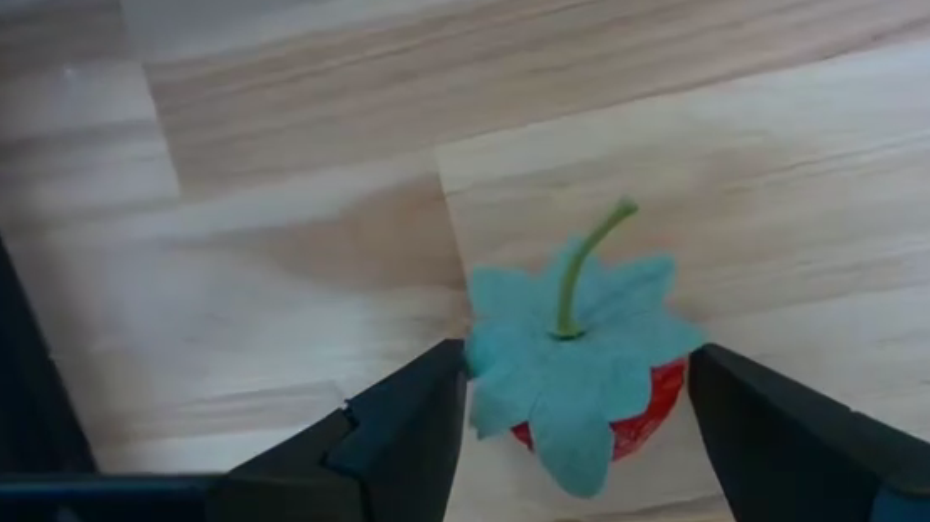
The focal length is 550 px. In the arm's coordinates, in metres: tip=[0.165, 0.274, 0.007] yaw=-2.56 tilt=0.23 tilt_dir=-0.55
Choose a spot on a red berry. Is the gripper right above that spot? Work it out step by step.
Red berry: pixel (648, 418)
Spot straight below the gripper: (582, 362)
Error right in the image: about 0.013 m
Error up in the image: about -0.010 m
Image right, in the arm's axes = (cos(yaw), sin(yaw)) = (cos(-2.56), sin(-2.56)) = (-0.836, -0.549)
Image up, in the arm's axes = (-sin(yaw), cos(yaw)) = (0.549, -0.836)
Move = error right * image right + error up * image up = 0.013 * (-0.836, -0.549) + (-0.010) * (0.549, -0.836) = (-0.016, 0.001) m
New position = tip + move = (0.165, 0.274) + (-0.016, 0.001) = (0.149, 0.275) m
Distance to move = sqrt((-0.016)^2 + 0.001^2) = 0.016 m
Lined up (within 0.02 m)? 0.016 < 0.02, so yes
